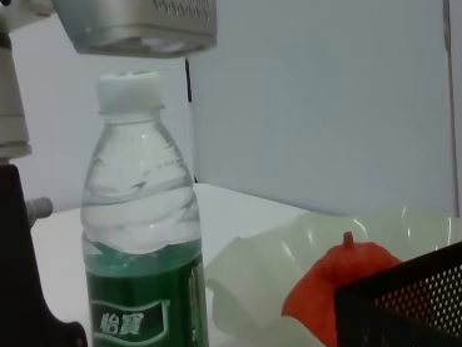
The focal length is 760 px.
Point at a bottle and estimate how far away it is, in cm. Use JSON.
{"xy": [143, 243], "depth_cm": 36.8}
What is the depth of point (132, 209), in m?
0.37
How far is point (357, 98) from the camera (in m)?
0.70
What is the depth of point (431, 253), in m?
0.29
